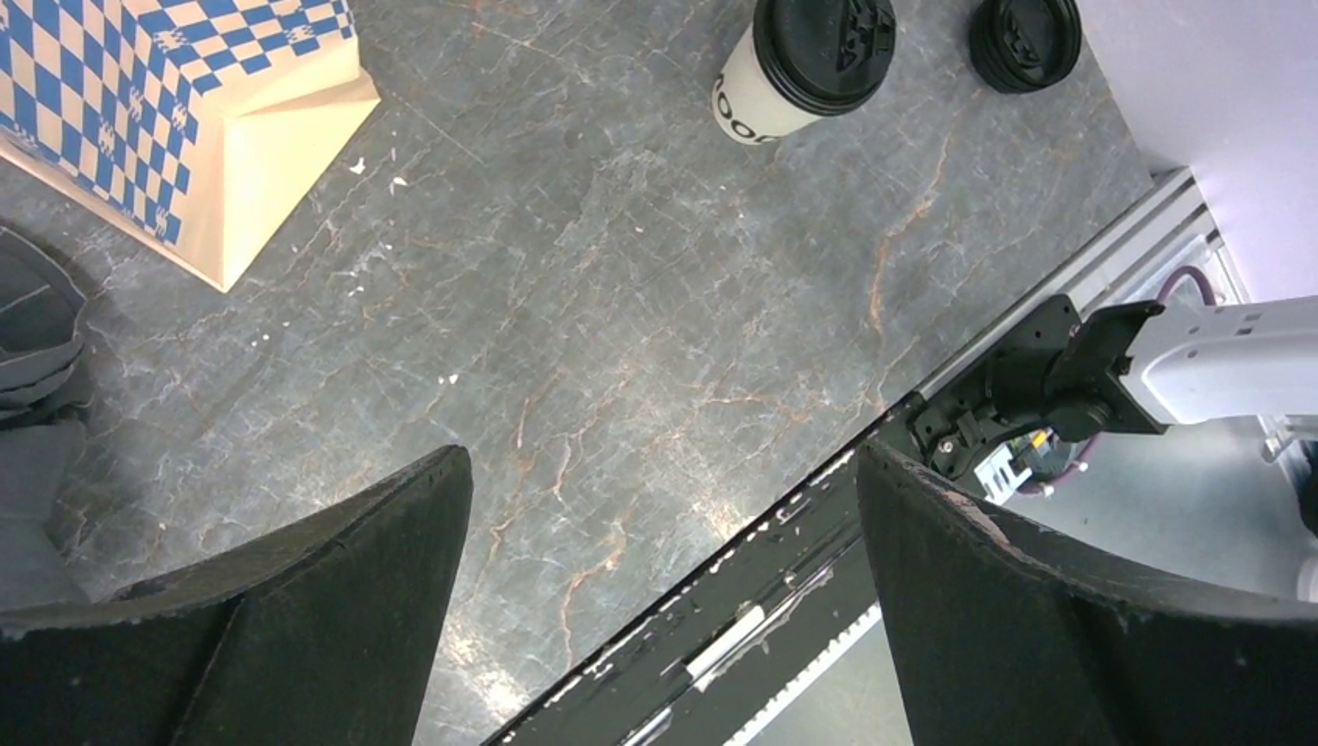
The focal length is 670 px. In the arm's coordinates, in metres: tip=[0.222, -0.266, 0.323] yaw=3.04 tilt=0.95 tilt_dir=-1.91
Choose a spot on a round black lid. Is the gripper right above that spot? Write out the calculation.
Round black lid: pixel (830, 34)
Where the gripper would land: (519, 419)
Error right in the image ≈ 0.163 m
Error up in the image ≈ 0.222 m
Image right, in the arm's axes = (cos(yaw), sin(yaw)) = (cos(3.04), sin(3.04)) = (-0.995, 0.101)
Image up, in the arm's axes = (-sin(yaw), cos(yaw)) = (-0.101, -0.995)
Move = error right * image right + error up * image up = 0.163 * (-0.995, 0.101) + 0.222 * (-0.101, -0.995) = (-0.185, -0.204) m
Target = tip + move = (0.222, -0.266) + (-0.185, -0.204) = (0.037, -0.470) m
Length of the move = sqrt((-0.185)^2 + (-0.204)^2) = 0.275 m
Lined up (within 0.02 m)? 0.275 >= 0.02, so no
